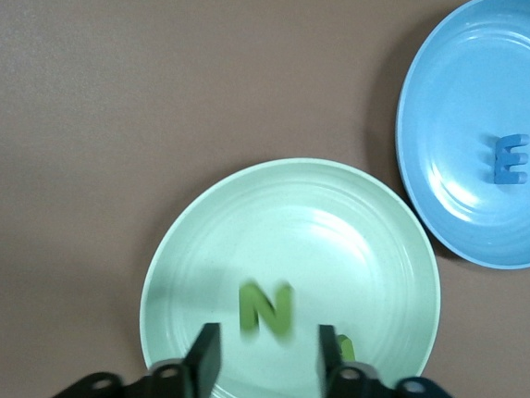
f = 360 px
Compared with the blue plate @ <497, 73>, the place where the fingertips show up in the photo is lower.
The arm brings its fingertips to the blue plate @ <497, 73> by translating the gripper 6.6 inches right, 6.4 inches up and 4.8 inches forward.
